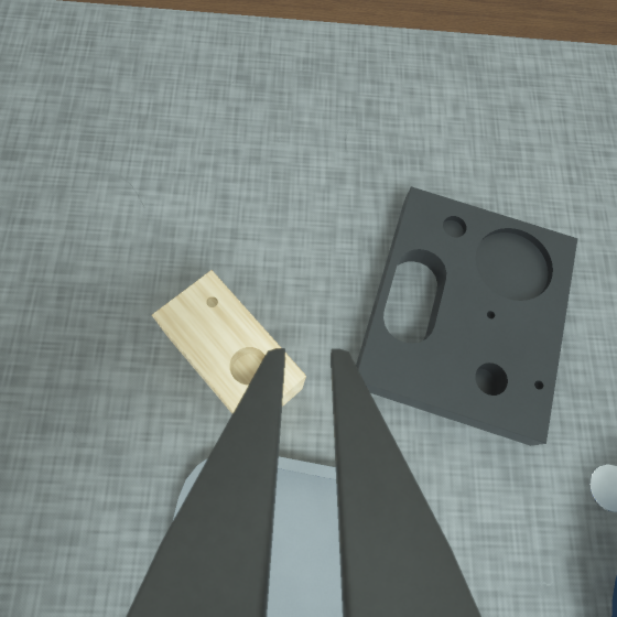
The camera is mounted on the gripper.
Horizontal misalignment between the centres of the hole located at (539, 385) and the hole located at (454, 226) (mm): 104 millimeters
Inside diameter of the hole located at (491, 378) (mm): 18 millimeters
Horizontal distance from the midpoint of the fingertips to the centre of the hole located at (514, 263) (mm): 159 millimeters
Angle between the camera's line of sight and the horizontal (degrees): 71 deg
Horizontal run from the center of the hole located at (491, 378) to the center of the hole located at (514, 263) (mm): 73 millimeters
